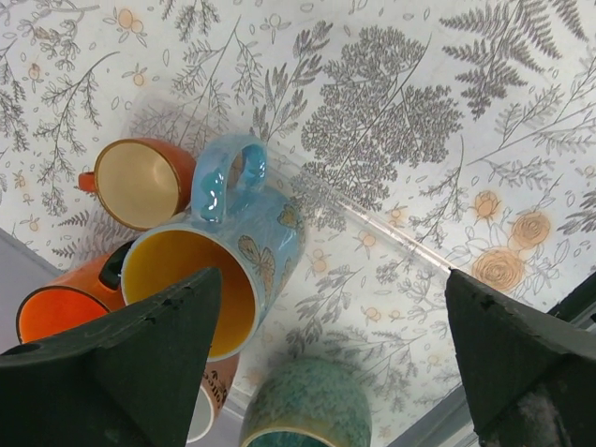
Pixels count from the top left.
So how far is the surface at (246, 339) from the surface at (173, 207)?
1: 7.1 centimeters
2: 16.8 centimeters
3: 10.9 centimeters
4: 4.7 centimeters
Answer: 3
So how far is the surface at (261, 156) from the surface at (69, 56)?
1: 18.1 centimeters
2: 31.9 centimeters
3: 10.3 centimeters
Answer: 1
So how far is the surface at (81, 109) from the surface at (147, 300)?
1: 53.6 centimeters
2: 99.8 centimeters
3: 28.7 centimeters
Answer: 3
